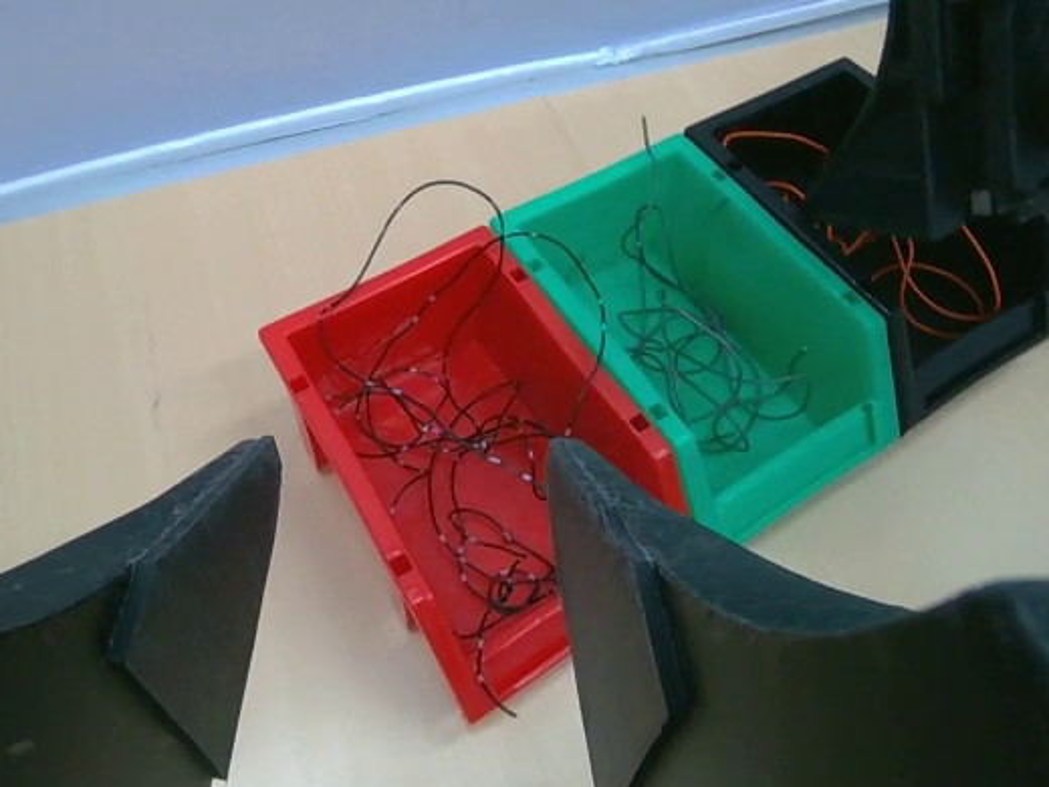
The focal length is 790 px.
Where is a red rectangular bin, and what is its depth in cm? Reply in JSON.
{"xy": [513, 340], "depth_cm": 37.7}
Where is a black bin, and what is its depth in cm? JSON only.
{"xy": [813, 107], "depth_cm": 43.4}
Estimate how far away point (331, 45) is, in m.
0.50
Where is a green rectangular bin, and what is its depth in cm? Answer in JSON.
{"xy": [769, 410], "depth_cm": 40.0}
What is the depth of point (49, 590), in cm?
7.8
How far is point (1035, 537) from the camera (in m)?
0.37
